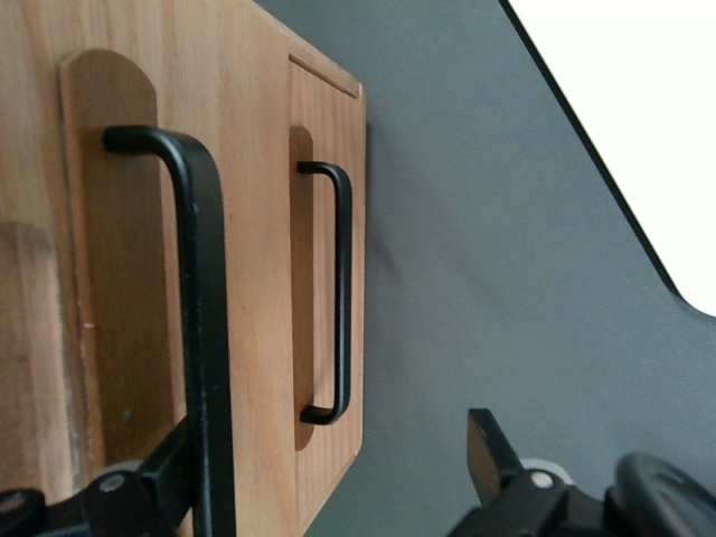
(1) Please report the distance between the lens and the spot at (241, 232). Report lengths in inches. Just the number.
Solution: 8.0
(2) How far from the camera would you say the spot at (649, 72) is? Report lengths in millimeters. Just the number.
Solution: 301
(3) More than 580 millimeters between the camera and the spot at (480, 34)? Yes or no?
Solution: no
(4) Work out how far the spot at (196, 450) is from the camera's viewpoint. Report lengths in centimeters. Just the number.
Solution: 11.9
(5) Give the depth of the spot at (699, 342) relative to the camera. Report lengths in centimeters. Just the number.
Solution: 31.6
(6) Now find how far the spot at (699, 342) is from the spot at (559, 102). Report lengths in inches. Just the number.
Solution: 8.2
